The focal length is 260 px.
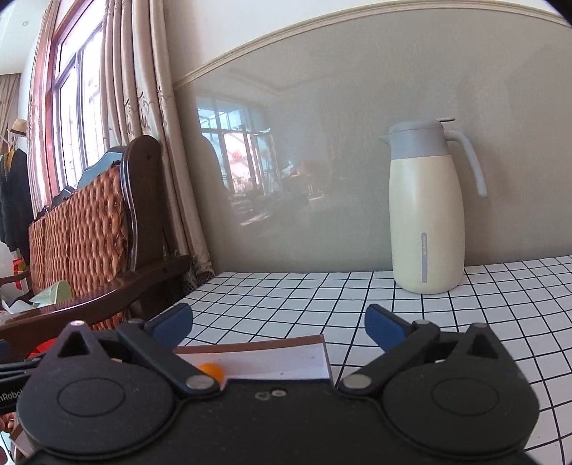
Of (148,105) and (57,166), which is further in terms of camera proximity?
(57,166)

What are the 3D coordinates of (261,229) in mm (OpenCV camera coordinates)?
(-43, -32, 639)

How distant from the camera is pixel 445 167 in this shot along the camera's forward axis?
329mm

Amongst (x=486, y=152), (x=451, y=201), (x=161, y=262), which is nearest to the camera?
(x=451, y=201)

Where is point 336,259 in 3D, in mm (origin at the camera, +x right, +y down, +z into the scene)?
(123, 37, 574)

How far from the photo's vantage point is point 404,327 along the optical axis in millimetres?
90

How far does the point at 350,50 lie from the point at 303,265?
49.2 centimetres

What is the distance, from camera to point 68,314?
1.171 ft

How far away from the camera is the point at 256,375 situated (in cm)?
28.0

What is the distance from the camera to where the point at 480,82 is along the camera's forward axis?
335 millimetres

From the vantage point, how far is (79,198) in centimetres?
71.7

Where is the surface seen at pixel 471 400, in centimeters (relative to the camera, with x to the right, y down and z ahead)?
(4.4, 3.6, 4.1)

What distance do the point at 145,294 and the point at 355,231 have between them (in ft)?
1.609

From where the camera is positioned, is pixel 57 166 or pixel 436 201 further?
pixel 57 166

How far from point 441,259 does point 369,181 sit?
220 mm

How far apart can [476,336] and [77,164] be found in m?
2.070

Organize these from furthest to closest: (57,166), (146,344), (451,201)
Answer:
(57,166)
(451,201)
(146,344)

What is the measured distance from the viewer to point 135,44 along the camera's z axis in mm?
562

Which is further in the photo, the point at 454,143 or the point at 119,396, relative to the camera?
the point at 454,143

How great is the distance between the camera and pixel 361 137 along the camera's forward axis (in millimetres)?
481

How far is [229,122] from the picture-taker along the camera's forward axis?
0.597 metres

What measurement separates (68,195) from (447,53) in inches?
53.33

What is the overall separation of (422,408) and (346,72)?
568 millimetres
